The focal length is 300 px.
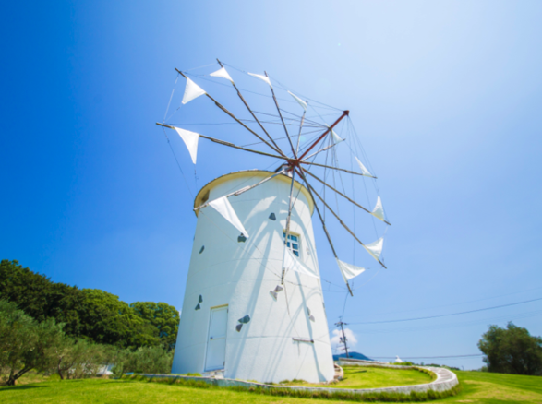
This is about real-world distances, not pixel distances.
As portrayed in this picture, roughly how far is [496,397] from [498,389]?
4.49 feet

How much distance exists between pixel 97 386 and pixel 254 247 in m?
6.82

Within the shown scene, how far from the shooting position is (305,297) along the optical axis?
13028mm

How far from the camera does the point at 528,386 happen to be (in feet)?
36.4

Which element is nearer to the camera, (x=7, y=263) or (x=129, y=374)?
(x=129, y=374)

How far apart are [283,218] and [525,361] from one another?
34.2 metres

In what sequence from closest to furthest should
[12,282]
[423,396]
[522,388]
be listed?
[423,396] < [522,388] < [12,282]

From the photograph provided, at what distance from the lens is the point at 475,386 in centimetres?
1057

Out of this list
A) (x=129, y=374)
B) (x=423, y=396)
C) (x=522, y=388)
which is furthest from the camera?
(x=129, y=374)

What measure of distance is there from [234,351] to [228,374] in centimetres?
75

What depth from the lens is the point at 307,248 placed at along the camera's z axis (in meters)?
14.5

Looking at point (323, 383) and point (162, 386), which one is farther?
point (323, 383)

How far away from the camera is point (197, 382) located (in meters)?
9.73

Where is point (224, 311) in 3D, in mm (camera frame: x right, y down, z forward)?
(-1826, 4389, 12146)

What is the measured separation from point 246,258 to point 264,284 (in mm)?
1313

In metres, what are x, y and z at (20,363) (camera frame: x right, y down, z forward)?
(-14.28, 9.28, 17.73)

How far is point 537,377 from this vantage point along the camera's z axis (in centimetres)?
1457

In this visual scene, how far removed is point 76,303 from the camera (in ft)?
126

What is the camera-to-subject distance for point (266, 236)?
13290mm

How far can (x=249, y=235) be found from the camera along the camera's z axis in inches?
519

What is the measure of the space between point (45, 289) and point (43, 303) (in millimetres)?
1712

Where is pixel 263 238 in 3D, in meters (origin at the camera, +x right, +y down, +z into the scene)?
(-0.30, 1.62, 13.21)
